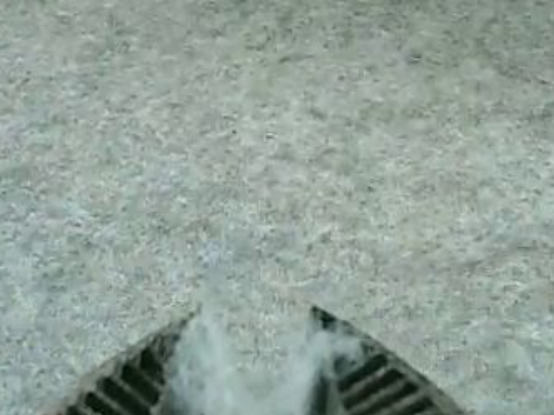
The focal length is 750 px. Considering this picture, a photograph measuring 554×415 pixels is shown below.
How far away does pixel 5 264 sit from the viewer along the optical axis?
0.220 metres

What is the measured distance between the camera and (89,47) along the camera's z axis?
0.897 feet

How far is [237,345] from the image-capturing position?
0.678ft

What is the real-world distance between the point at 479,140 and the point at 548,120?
0.026 meters

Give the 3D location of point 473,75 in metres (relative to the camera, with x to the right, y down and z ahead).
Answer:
(0.069, -0.046, 0.268)

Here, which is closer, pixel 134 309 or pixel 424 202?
pixel 134 309

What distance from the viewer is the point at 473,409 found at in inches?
7.81

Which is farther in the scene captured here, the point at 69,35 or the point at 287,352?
the point at 69,35

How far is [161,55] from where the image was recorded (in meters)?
0.271

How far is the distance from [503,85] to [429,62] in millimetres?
27

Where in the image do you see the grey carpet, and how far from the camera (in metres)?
[52,64], 0.268 metres

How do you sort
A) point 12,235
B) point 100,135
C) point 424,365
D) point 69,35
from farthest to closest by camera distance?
point 69,35 → point 100,135 → point 12,235 → point 424,365

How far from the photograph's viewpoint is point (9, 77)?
264 millimetres

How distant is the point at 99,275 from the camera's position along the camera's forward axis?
0.218 meters

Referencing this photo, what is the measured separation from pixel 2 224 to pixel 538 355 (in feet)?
0.524

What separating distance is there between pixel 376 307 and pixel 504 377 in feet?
0.126

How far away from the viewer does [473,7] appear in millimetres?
289

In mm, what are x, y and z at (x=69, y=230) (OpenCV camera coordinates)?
(-63, 7, 227)
